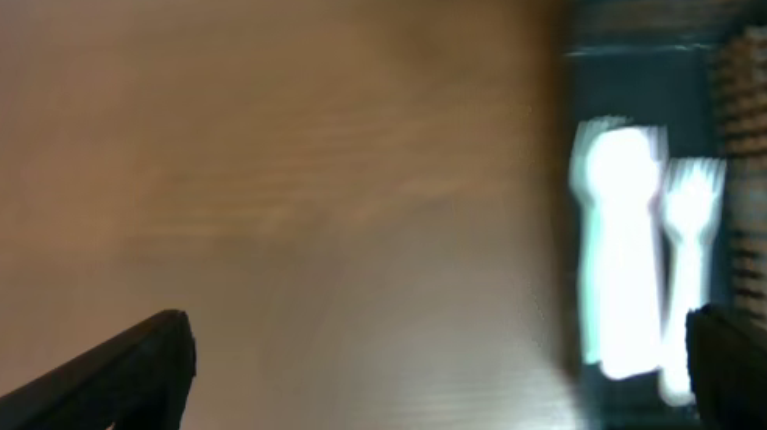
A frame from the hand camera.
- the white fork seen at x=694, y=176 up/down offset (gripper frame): 0.095 m down
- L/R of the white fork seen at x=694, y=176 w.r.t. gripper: Right
